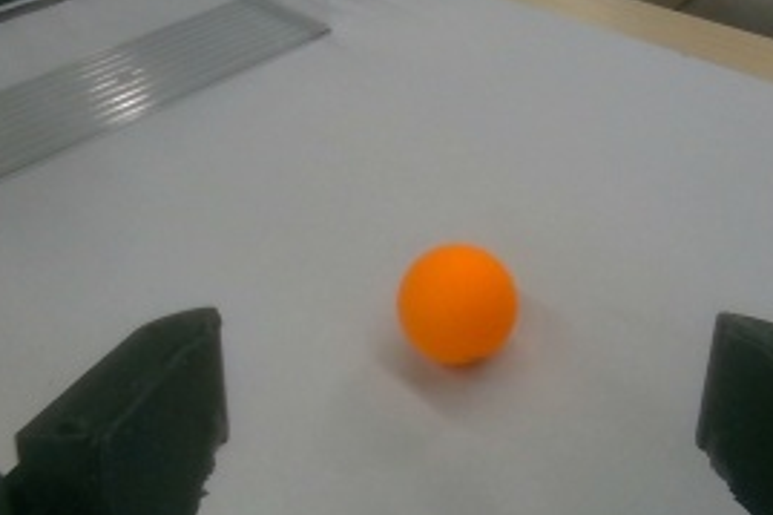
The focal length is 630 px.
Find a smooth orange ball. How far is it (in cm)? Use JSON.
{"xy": [458, 303], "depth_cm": 19.6}
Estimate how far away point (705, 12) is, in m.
1.858
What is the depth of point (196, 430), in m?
0.082
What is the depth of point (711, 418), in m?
0.092
